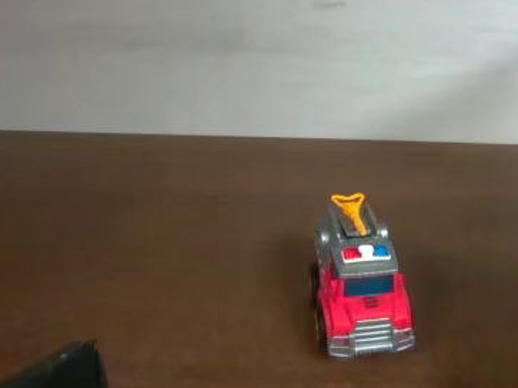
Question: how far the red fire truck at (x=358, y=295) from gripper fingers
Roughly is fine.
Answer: About 21 cm straight-line.

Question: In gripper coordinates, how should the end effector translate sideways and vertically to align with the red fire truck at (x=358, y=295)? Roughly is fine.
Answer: Go 2 cm to the right and 11 cm down.

